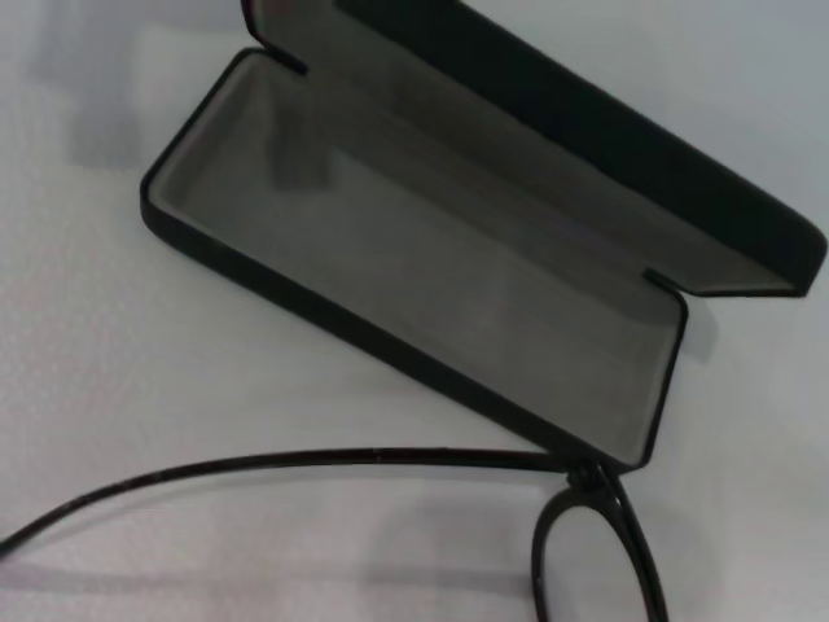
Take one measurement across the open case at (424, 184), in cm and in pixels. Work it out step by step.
Actual size: about 18.3 cm
Edge pixels: (223, 73), (684, 327)
Size in pixels = sqrt((684 - 223)^2 + (327 - 73)^2) = 526 px
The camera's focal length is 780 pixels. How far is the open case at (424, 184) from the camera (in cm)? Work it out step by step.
Distance from the camera = focal length * actual size / size in pixels = 780 * 18.3 / 526 = 27.1 cm
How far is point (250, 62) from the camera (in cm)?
26.1
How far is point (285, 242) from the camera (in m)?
0.242
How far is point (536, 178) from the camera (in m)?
0.246
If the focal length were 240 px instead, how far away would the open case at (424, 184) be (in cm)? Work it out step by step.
Distance from the camera = focal length * actual size / size in pixels = 240 * 18.3 / 526 = 8.3 cm
